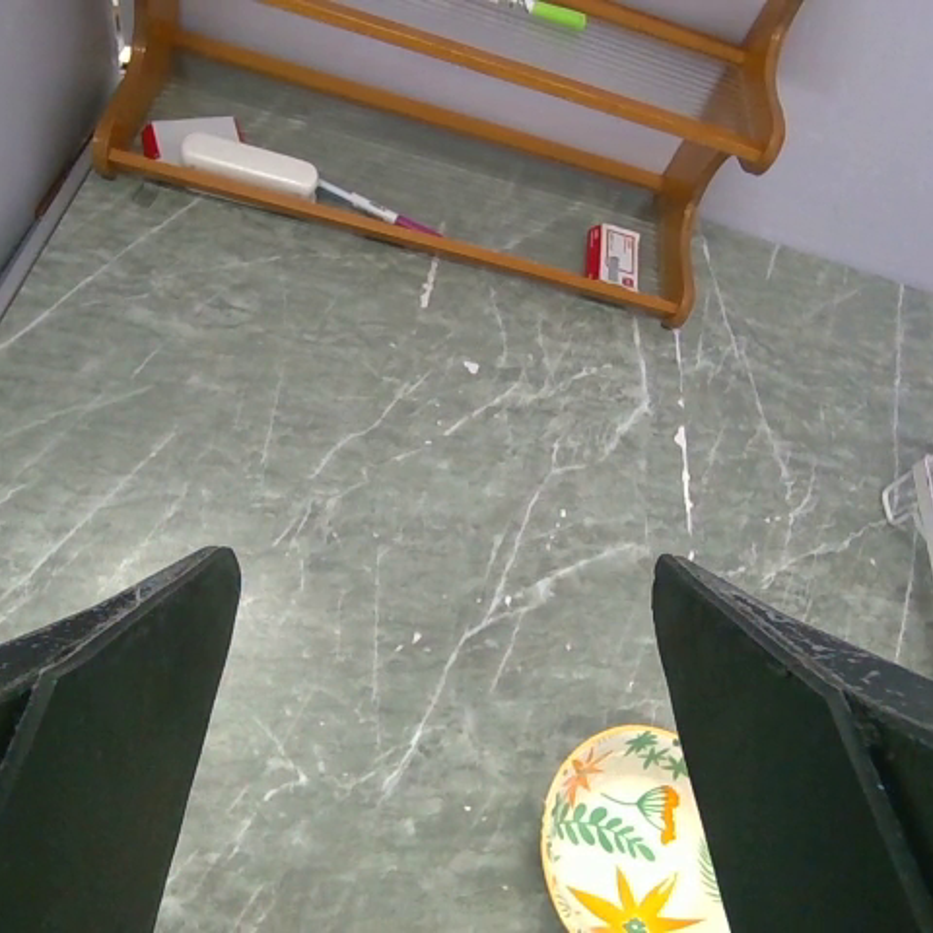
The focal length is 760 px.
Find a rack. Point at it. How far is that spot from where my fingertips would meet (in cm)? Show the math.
Where the fingertips would meet: at (455, 567), depth ≈ 14.9 cm
Rack: at (691, 86), depth ≈ 64.9 cm
Ahead = object depth − fingertip depth = 64.9 − 14.9 = 50.0 cm
Right of the fingertips ≈ 20.7 cm
Down from the fingertips ≈ -35.0 cm
Distance = √(ahead² + right² + down²) = √(50.0² + 20.7² + (-35.0)²) = 64.4 cm
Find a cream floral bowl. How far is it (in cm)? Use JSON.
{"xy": [626, 854], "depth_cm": 42.7}
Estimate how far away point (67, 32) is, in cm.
56.4
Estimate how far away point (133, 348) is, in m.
0.519
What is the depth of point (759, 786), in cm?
9.5
